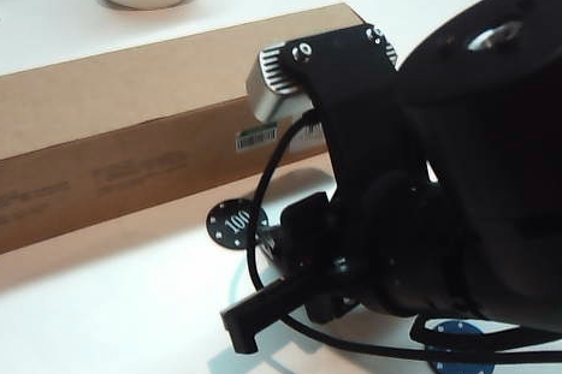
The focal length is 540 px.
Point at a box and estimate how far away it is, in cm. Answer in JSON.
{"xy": [29, 156], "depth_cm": 27.4}
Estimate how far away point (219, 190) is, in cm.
35.5
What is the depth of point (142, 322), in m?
0.297
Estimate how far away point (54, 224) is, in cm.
31.5
